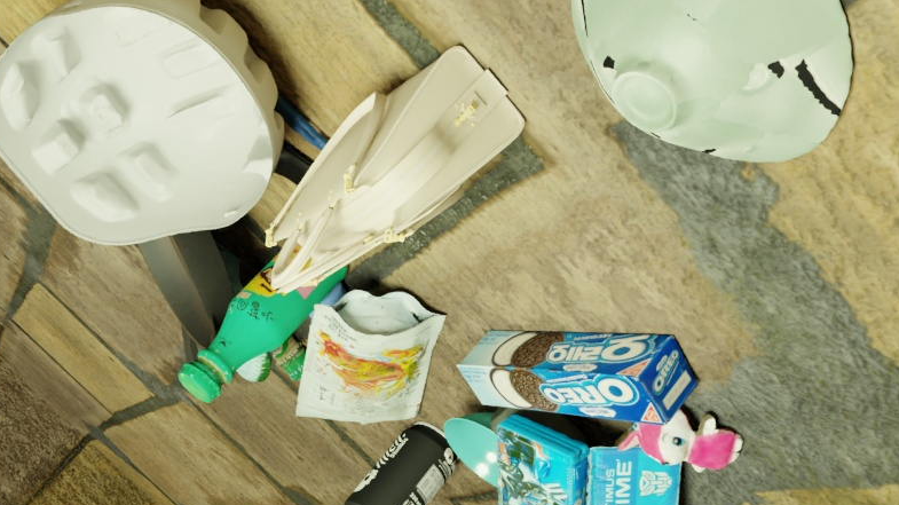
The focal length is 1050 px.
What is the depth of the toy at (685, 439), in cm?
89.7
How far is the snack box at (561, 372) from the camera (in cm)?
92.5
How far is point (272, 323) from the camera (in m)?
1.04
